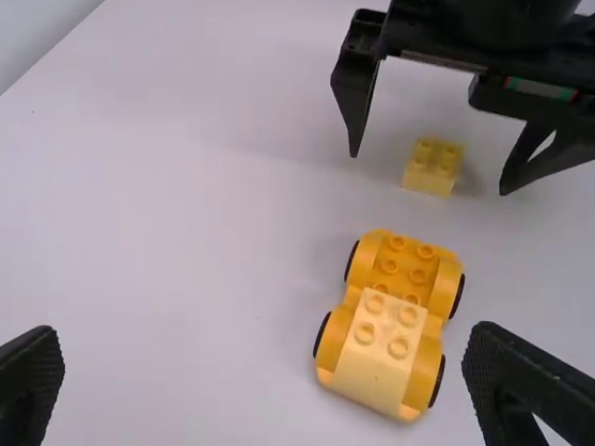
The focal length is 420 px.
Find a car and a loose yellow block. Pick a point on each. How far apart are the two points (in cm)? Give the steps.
Car: pixel (406, 266), depth ≈ 23.2 cm
Loose yellow block: pixel (433, 165), depth ≈ 27.5 cm
Difference across the image ≈ 6.8 cm
Depth difference = 27.5 − 23.2 = 4.3 cm
Total distance = √(difference across the image² + depth difference²) = √(6.8² + 4.3²) = 8.0 cm
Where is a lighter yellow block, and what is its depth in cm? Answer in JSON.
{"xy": [378, 347], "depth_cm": 19.1}
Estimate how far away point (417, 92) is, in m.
0.35
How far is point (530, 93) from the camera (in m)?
0.19
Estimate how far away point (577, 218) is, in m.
0.26
